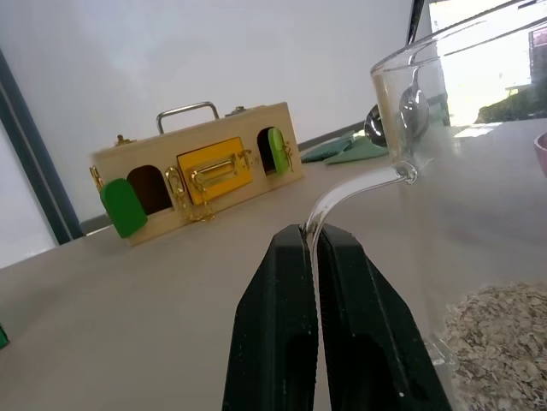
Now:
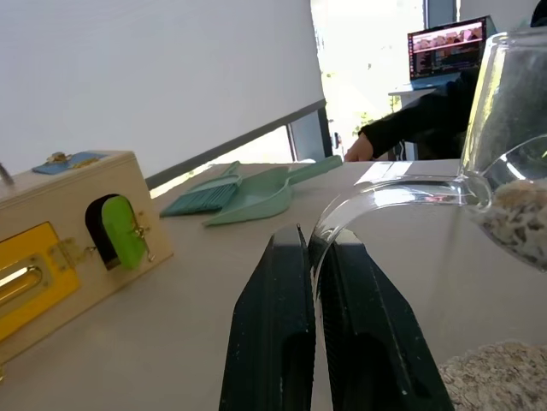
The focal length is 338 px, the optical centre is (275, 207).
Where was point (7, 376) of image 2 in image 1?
[215, 217]
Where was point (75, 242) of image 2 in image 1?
[251, 153]
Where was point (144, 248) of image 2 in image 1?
[289, 165]
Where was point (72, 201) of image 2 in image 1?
[251, 127]
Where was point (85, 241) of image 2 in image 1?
[256, 153]
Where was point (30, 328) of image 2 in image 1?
[225, 197]
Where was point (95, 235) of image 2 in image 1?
[261, 152]
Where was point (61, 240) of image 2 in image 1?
[244, 149]
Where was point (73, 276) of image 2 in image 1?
[248, 173]
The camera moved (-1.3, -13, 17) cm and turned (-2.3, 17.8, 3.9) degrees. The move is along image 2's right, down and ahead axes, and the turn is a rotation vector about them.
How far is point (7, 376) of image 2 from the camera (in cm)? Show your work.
In image 1: (215, 217)
Lens distortion: too large to triangulate
Depth by eye ~ 26.8 cm
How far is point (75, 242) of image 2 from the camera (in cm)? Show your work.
In image 1: (251, 153)
Lens distortion: small
With the camera's turn undone = (251, 153) rotated by (2.3, -17.8, -3.9) degrees = (134, 140)
Disparity in y = 140 - 242 = -102 px
Pixels from centre = 140 - 207 = -67 px
Depth = (focal length * move down - pixels from centre * move ahead) / disparity = (338 * (-13) - (-67) * 17) / (-102) = (-4394 - (-1139)) / (-102) = -3255 / (-102) = 31.9 cm
